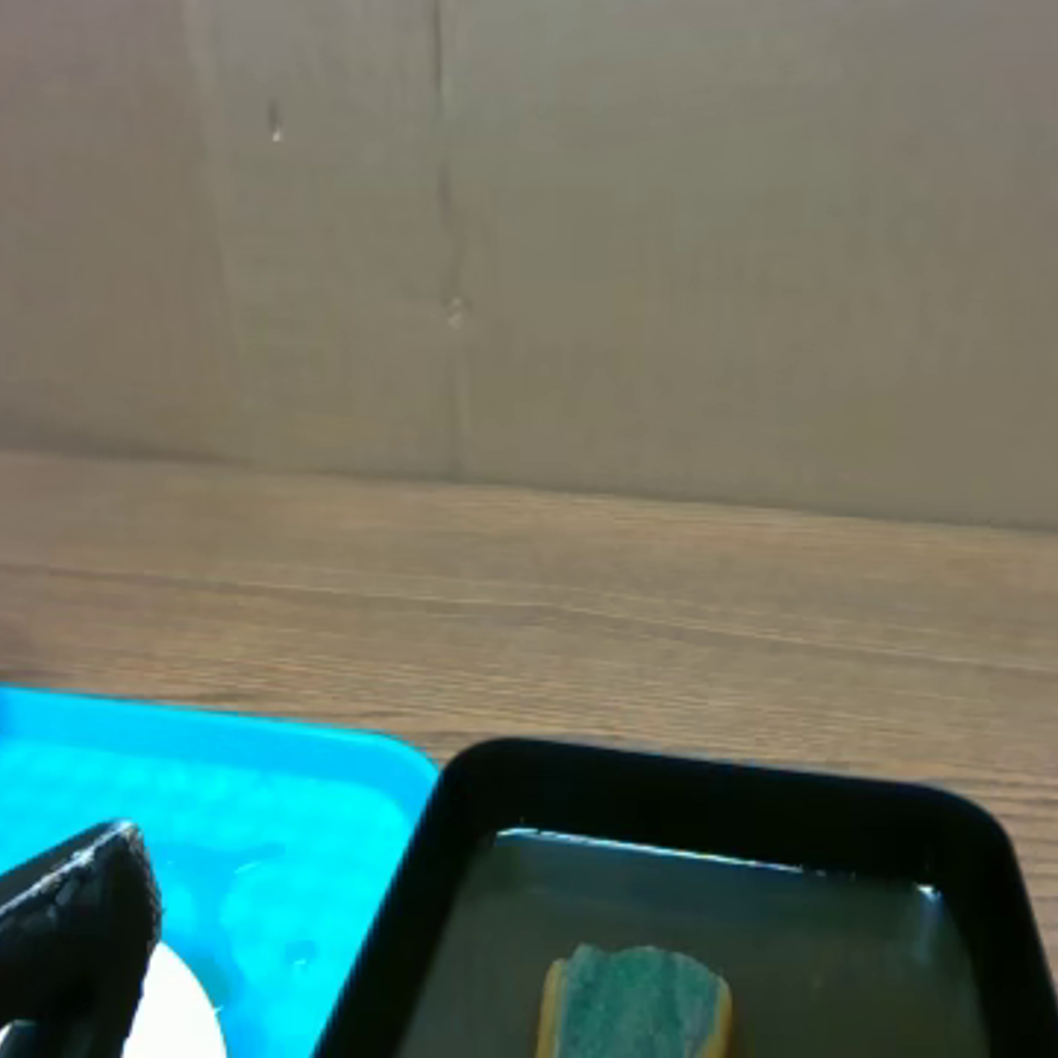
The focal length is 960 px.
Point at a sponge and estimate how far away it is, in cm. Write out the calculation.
Pixel: (636, 1003)
Opposite edges: (545, 1002), (730, 1002)
Size in the image = 730 − 545 = 185 px
Physical size ≈ 5.0 cm
Distance = focal length × physical size / size in the image = 960 × 5.0 / 185 = 25.9 cm
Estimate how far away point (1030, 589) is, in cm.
54.7
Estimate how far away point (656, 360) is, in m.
0.60
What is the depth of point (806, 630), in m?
0.50
